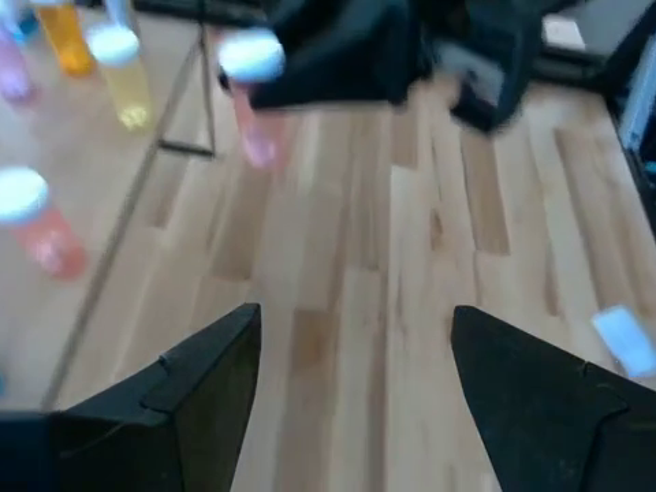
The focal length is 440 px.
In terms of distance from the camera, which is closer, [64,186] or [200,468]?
[200,468]

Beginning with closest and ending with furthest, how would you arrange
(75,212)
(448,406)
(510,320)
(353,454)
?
1. (75,212)
2. (353,454)
3. (448,406)
4. (510,320)

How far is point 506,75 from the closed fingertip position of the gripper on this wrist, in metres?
0.167

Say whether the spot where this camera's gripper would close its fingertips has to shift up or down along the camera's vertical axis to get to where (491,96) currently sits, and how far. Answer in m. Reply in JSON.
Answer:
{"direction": "up", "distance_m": 0.096}

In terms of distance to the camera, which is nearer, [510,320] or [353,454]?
[353,454]

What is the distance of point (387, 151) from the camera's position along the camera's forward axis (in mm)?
533

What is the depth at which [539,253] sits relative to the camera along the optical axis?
0.481m

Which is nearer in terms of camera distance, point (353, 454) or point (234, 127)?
point (353, 454)

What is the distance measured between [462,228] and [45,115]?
15.50 inches

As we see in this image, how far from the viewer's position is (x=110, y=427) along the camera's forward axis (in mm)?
43

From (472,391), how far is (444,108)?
1.810 ft

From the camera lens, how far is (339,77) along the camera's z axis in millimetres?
208

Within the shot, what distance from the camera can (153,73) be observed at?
1.073 ft

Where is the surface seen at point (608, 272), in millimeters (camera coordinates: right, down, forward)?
(306, 29, 480)

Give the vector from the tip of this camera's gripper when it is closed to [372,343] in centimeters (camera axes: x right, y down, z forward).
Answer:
(3.1, 6.9, 29.3)

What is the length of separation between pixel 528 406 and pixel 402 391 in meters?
0.325

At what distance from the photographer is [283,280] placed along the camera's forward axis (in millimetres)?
423

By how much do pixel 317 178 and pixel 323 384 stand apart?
0.748 ft

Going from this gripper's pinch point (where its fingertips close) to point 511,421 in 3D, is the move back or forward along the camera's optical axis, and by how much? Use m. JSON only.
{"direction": "back", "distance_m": 0.029}

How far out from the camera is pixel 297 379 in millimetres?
376

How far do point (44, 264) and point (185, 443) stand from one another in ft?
0.719

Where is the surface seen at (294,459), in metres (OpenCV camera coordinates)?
(-0.026, 0.167, 0.343)

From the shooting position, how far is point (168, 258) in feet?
1.376

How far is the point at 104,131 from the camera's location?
11.50 inches

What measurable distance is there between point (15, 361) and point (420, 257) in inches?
13.85

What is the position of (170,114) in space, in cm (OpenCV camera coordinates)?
(-11.2, -9.3, 31.2)

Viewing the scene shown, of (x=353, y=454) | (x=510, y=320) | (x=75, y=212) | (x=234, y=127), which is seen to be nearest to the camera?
(x=75, y=212)
